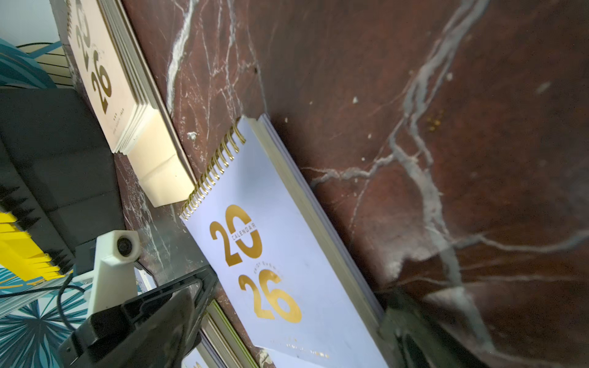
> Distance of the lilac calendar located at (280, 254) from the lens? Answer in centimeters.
11.4 cm
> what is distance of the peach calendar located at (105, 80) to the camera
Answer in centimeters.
19.6 cm
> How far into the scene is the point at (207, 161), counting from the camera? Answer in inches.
6.5 in
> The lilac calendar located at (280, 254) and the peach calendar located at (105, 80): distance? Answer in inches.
8.9 in
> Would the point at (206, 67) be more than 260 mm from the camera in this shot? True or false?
false
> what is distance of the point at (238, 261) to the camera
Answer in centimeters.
15.5 cm
